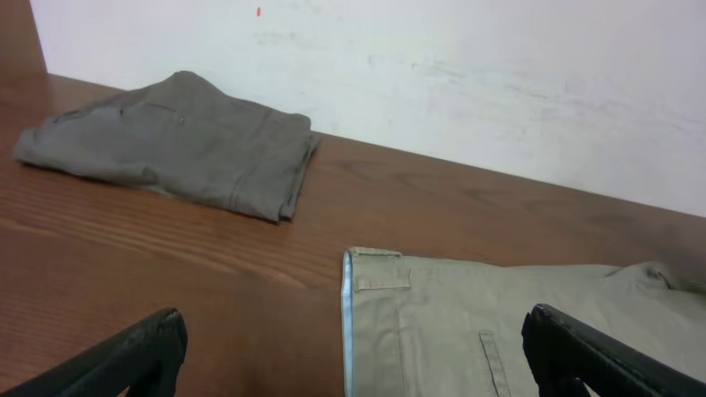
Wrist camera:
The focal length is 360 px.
<question>How much distance separates the camera from the surface at x=36, y=58? Answer in centimetres. Roughly is fine. Number only.</question>
<answer>56</answer>
<question>Which of the surface at x=243, y=374 and the surface at x=392, y=73 is at the greater distance from the camera?</question>
<answer>surface at x=392, y=73</answer>
<question>Compute the depth of the surface at x=362, y=58 in camera coordinates. Answer in centimetres. Roughly is fine. Number only.</question>
<answer>53</answer>
<question>distance camera the surface at x=93, y=160
Answer in centimetres. Roughly is fine. Number only.</question>
<answer>35</answer>
<question>depth from camera for the surface at x=263, y=279
Answer in centimetres. Roughly is fine. Number only.</question>
<answer>31</answer>
